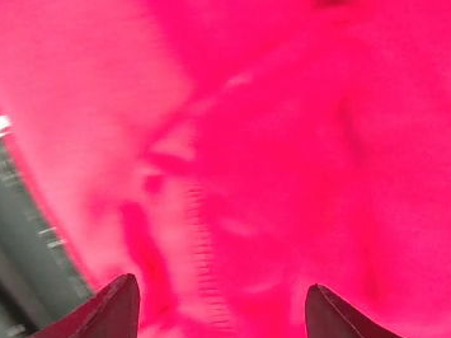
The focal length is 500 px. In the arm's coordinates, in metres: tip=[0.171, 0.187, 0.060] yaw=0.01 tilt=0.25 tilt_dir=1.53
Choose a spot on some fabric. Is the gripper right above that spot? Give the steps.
Fabric: pixel (366, 107)
Where the gripper would land: (216, 211)
Gap right in the picture ≈ 0.048 m
Gap up in the picture ≈ 0.042 m
Picture right, in the arm's axes = (cos(yaw), sin(yaw)) = (cos(0.01), sin(0.01)) = (1.000, 0.010)
Picture up, in the arm's axes = (-sin(yaw), cos(yaw)) = (-0.010, 1.000)
Move = gap right * picture right + gap up * picture up = 0.048 * (1.000, 0.010) + 0.042 * (-0.010, 1.000) = (0.048, 0.042) m
Target = tip + move = (0.171, 0.187) + (0.048, 0.042) = (0.219, 0.229) m
Length of the move = sqrt(0.048^2 + 0.042^2) = 0.064 m
Lined up (within 0.02 m)? 0.064 >= 0.02, so no
